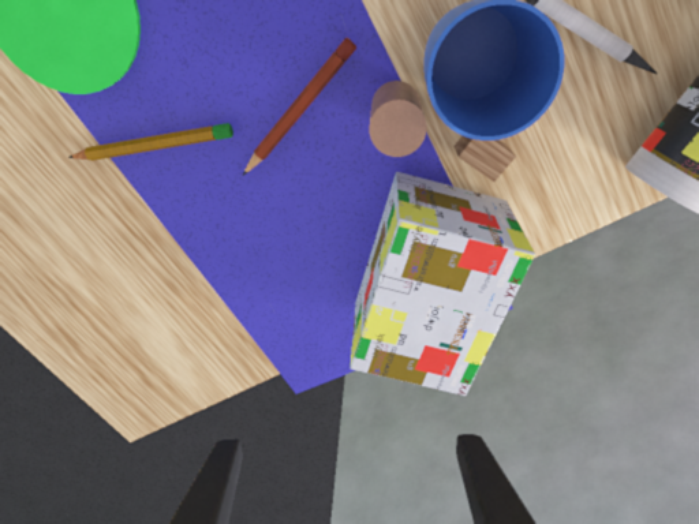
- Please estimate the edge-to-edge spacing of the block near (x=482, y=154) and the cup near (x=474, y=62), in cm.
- 1.2 centimeters
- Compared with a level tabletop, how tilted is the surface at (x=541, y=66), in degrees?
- 88°
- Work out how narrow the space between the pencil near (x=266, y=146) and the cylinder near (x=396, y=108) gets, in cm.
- 2.6 centimeters
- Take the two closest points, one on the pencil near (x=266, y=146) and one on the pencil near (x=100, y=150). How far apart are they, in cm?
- 1.7 centimeters
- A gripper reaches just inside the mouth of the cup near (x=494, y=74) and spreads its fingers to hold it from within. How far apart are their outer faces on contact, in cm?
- 6.0 centimeters
